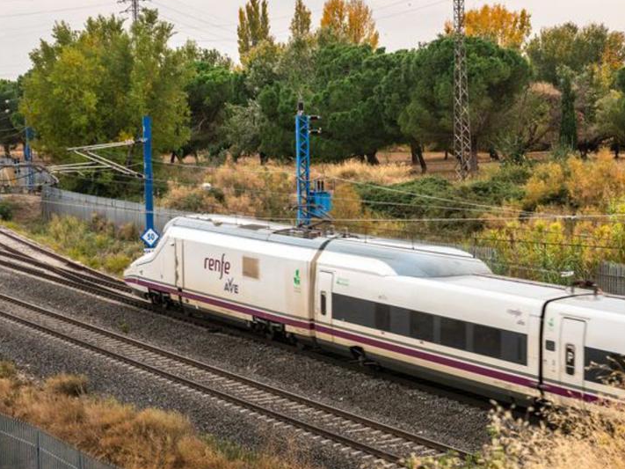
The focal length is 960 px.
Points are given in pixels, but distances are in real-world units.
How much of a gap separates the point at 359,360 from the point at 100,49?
4153cm

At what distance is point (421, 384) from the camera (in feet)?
67.8

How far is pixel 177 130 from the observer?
203 feet

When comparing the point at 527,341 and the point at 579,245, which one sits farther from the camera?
the point at 579,245

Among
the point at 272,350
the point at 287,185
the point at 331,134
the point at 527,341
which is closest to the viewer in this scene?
the point at 527,341

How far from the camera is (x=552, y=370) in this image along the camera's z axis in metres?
16.7

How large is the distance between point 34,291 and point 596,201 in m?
22.0

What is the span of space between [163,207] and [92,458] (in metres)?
36.9

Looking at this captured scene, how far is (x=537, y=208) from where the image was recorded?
40325mm

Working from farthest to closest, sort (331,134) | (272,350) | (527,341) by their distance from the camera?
(331,134) > (272,350) > (527,341)

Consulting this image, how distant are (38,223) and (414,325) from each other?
36045 mm

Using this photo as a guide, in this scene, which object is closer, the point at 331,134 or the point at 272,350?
the point at 272,350

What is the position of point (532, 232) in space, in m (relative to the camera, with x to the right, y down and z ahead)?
(7.57, -0.06, 32.62)

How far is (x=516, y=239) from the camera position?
3218 centimetres

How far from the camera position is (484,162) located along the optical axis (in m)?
63.6

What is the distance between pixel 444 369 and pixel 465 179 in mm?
27114

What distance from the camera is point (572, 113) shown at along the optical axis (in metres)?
62.4

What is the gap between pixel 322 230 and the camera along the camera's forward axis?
27581mm

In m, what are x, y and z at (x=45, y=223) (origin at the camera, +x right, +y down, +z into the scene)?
(-14.22, -0.56, 51.69)

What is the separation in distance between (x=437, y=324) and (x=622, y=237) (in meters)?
12.9

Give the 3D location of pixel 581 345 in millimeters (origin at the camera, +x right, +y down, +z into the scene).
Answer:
(4599, 1894, 16151)

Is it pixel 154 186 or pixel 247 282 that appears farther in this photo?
pixel 154 186

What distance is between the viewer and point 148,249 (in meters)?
35.1
